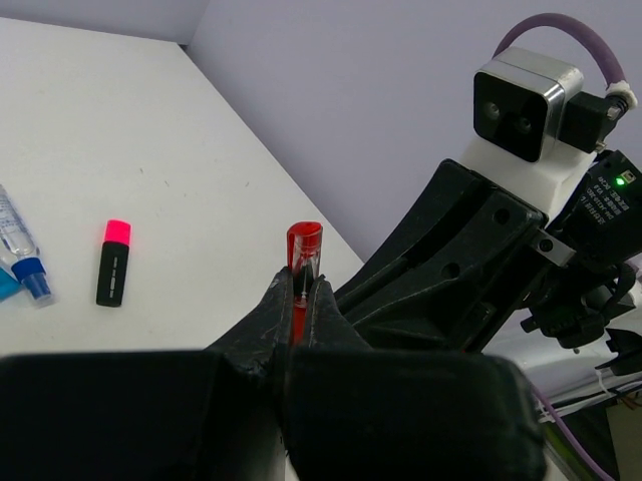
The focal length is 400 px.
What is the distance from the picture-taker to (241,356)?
75 millimetres

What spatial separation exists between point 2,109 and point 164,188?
0.197 meters

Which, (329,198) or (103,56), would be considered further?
(329,198)

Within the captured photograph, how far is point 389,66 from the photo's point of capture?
661mm

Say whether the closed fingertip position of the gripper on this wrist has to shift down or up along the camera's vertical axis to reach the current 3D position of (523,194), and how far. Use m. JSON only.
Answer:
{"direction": "up", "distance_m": 0.041}

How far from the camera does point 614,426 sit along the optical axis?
8.279 feet

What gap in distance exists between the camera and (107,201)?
47.6 cm

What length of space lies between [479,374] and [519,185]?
183 millimetres

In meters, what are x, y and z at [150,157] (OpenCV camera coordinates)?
(-0.245, -0.125, 0.565)

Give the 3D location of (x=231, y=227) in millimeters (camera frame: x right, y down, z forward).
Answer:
(-132, -24, 582)

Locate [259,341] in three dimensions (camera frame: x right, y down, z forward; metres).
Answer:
(-0.013, 0.021, 0.086)

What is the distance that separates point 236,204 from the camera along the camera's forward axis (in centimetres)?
61.9

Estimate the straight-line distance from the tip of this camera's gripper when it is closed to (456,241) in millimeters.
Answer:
79

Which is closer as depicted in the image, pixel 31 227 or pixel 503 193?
pixel 503 193

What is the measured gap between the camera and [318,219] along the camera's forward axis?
73.9 cm

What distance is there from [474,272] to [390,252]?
0.040 meters

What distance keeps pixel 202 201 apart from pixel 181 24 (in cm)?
45.2

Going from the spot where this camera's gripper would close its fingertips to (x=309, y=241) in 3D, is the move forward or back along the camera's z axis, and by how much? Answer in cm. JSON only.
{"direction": "back", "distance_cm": 1.9}

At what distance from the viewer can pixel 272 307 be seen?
0.359 feet

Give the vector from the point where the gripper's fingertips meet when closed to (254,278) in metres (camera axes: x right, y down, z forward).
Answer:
(-0.087, 0.031, 0.403)

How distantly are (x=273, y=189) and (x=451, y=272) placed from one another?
21.83 inches

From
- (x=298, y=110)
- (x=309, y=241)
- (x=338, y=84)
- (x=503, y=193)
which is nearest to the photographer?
(x=309, y=241)

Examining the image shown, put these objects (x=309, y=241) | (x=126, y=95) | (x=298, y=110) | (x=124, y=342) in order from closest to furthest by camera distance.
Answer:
(x=309, y=241) → (x=124, y=342) → (x=126, y=95) → (x=298, y=110)

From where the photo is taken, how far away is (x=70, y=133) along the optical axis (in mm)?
501

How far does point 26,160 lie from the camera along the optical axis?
440 mm

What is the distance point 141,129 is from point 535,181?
56.4cm
